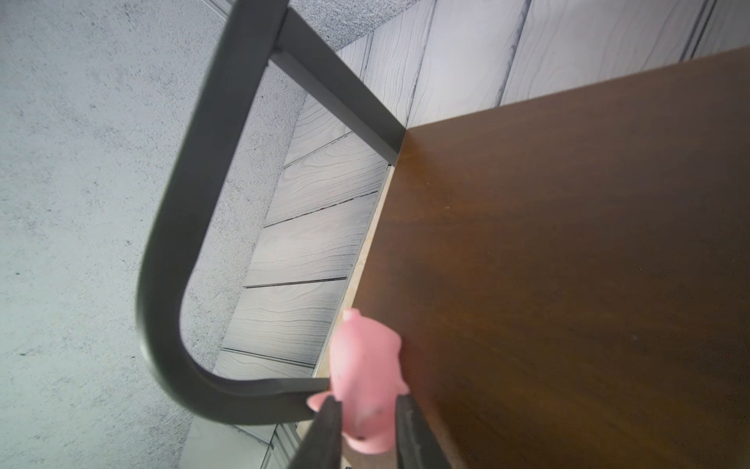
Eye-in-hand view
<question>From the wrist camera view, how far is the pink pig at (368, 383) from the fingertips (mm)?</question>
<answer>7 millimetres.</answer>
